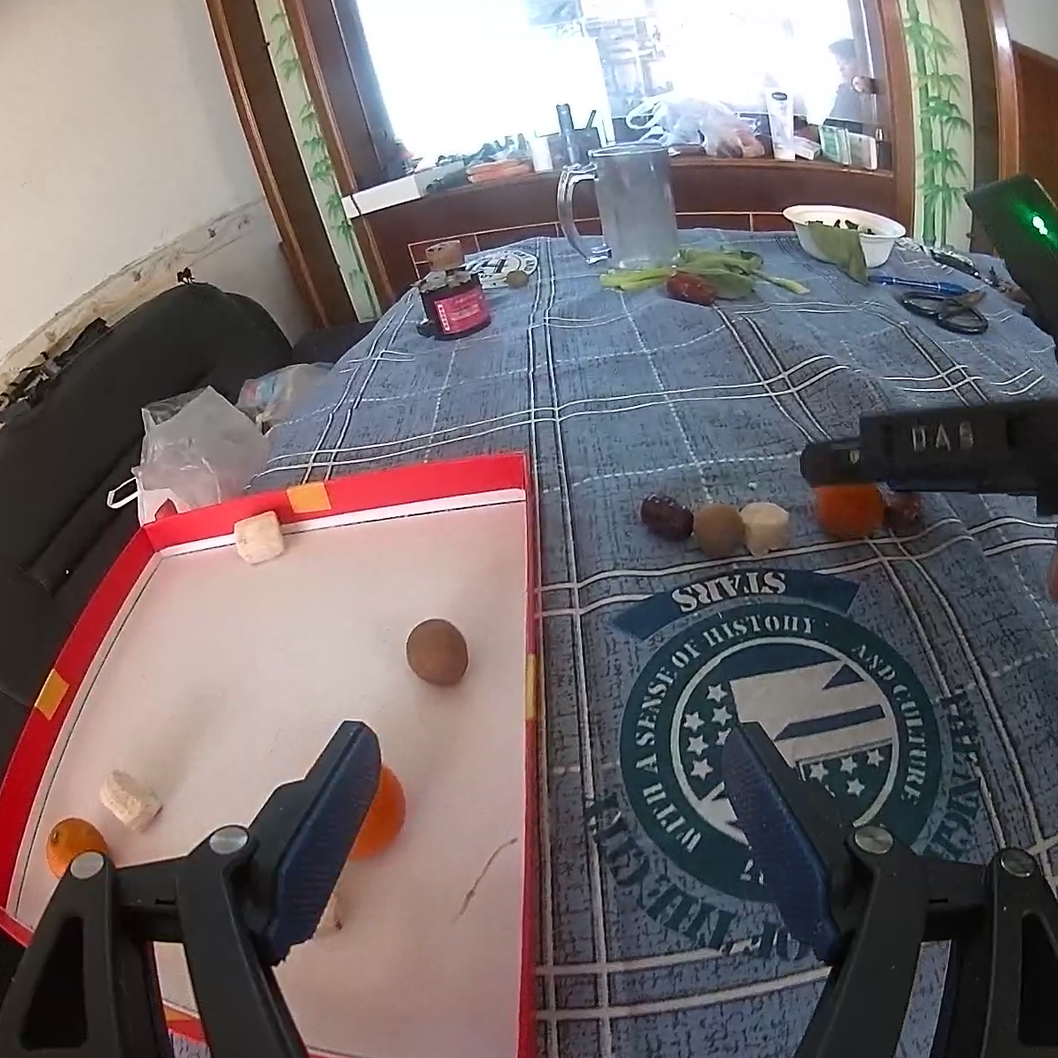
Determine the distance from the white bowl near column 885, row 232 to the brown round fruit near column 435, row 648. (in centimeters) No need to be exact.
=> I get 67 centimeters.
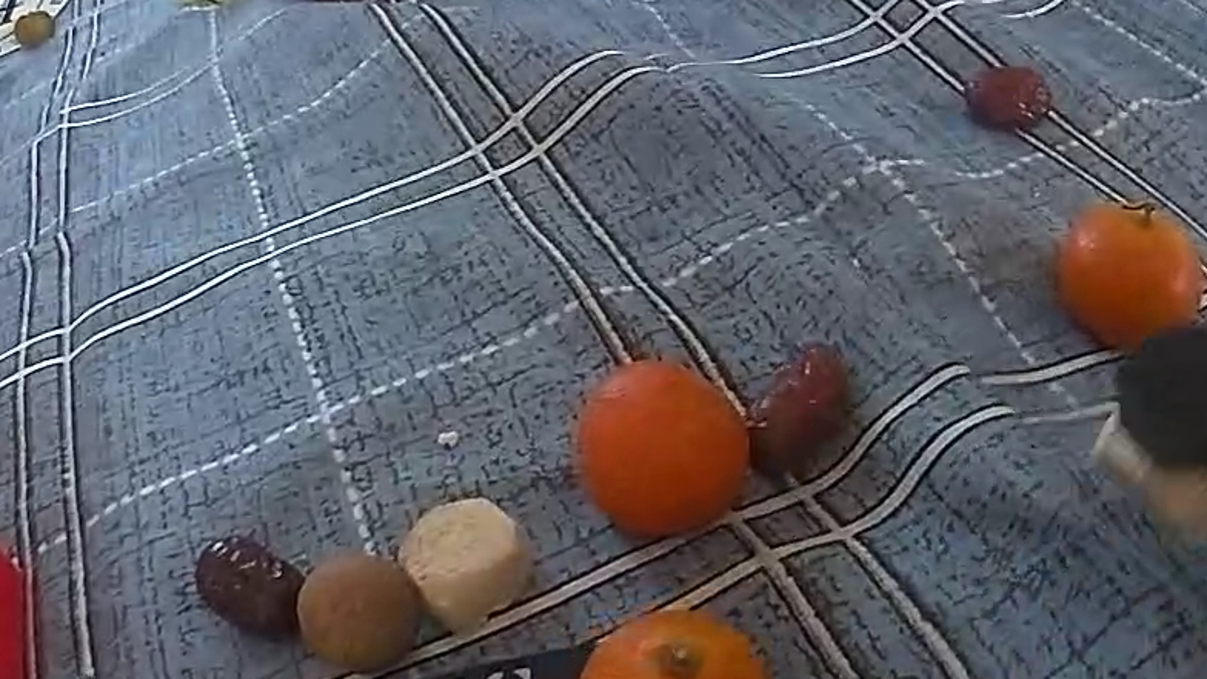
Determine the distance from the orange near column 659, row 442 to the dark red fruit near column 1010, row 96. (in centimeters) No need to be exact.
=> I get 17 centimeters.
